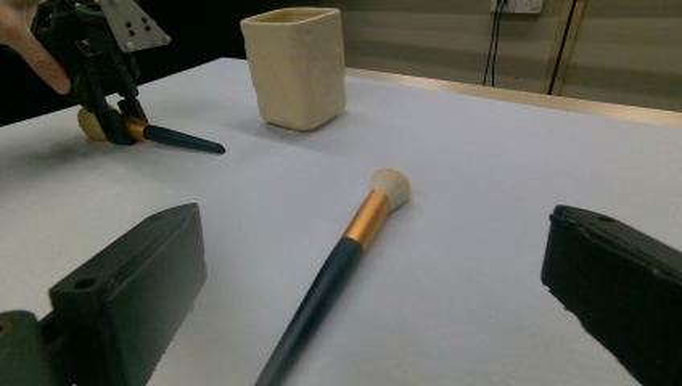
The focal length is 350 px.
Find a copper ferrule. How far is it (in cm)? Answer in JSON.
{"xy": [362, 229], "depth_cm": 21.5}
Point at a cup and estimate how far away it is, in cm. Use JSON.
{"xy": [291, 36], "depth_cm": 30.9}
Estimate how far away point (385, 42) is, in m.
1.550
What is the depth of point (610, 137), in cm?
31.4
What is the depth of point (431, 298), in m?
0.189
